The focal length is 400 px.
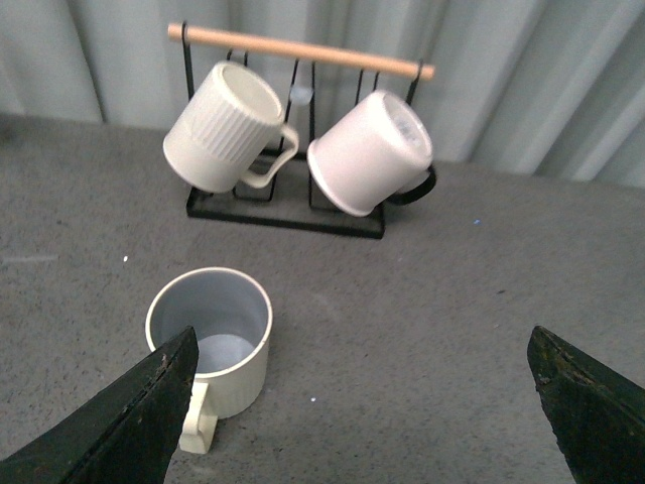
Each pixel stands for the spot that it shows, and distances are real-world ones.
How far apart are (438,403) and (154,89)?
491 millimetres

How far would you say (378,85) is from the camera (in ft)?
1.384

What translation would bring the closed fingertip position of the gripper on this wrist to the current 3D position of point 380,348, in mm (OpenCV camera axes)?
(45, 72, 273)

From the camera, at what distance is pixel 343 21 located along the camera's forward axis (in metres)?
0.491

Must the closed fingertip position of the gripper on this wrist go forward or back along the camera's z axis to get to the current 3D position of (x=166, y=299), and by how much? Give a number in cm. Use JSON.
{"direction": "forward", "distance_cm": 17.2}

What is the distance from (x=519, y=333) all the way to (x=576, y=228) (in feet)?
0.734

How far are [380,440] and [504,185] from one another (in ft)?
1.375

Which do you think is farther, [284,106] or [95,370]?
[284,106]

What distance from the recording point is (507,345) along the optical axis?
1.293ft

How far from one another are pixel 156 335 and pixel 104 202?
0.255 m

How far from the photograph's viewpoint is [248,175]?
418mm

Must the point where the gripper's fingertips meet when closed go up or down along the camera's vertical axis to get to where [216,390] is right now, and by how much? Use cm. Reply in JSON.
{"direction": "down", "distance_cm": 7.2}

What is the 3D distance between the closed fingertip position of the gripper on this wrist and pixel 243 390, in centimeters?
21.2

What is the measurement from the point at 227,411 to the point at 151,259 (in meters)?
0.183

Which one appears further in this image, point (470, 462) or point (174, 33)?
point (174, 33)

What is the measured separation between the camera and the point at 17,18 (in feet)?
1.428

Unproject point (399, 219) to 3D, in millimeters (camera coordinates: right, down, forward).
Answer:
(95, -34, 497)

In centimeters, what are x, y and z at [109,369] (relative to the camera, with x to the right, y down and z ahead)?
(-17.5, 10.0, 32.5)

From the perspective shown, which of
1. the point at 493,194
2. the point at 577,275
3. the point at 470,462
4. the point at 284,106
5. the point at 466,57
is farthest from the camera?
the point at 493,194

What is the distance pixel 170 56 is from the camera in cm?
47.5

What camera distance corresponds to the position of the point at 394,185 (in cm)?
37.7

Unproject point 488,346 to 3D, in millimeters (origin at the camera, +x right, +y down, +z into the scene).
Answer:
(162, 97, 391)

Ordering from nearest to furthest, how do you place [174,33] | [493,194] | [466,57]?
[174,33] < [466,57] < [493,194]

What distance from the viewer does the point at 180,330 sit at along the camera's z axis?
11.85 inches

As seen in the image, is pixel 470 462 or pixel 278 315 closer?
pixel 470 462

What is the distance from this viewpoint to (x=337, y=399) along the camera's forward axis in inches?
13.22

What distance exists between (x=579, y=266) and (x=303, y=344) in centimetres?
35.7
